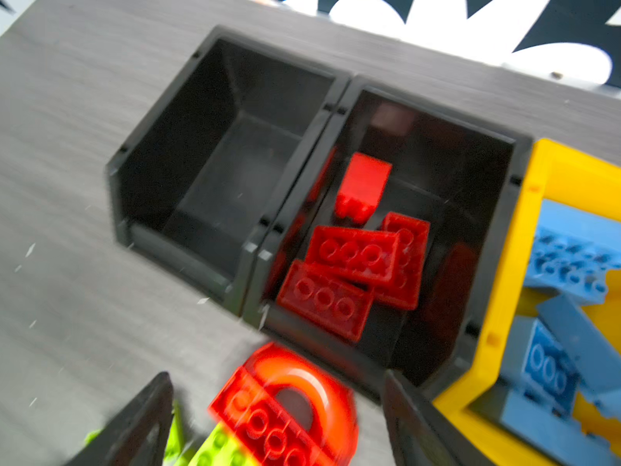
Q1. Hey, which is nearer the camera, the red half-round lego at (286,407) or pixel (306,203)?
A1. Pixel (306,203).

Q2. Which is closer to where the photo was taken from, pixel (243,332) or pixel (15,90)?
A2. Pixel (243,332).

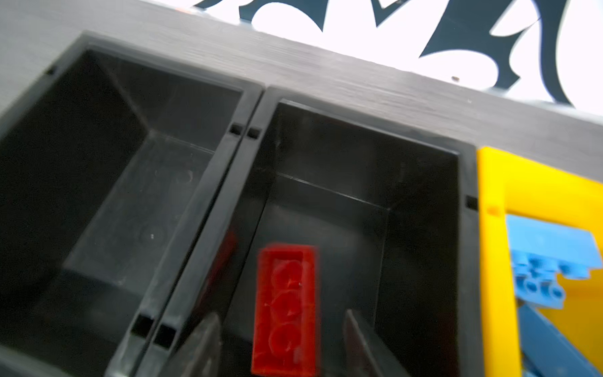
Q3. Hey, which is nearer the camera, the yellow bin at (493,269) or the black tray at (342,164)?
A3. The yellow bin.

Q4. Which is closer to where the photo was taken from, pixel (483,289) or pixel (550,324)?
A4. Pixel (483,289).

